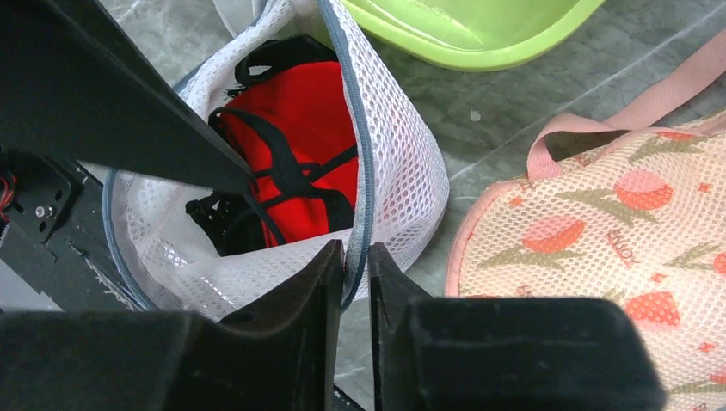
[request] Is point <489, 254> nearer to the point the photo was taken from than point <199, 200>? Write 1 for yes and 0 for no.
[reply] 1
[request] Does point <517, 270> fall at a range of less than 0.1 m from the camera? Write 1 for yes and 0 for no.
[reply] 0
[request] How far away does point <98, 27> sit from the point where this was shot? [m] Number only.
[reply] 0.08
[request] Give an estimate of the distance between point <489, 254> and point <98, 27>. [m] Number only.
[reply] 0.19
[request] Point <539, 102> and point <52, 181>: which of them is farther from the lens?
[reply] point <52, 181>
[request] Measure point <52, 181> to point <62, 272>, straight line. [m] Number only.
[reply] 0.08
